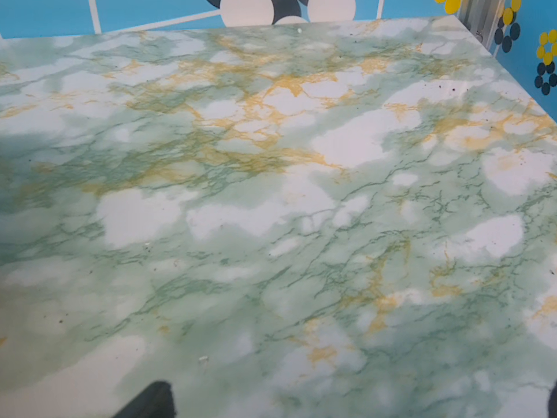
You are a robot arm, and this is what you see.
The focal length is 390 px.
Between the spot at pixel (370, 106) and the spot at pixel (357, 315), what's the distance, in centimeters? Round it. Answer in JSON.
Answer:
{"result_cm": 17}
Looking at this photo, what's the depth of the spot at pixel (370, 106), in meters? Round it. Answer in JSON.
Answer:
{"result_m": 0.30}
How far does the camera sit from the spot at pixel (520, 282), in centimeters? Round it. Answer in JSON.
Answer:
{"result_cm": 19}
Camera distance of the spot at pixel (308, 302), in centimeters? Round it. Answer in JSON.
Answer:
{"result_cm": 19}
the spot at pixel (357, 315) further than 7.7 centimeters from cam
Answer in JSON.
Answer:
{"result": true}
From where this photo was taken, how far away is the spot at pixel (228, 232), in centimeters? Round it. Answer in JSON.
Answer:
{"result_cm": 23}
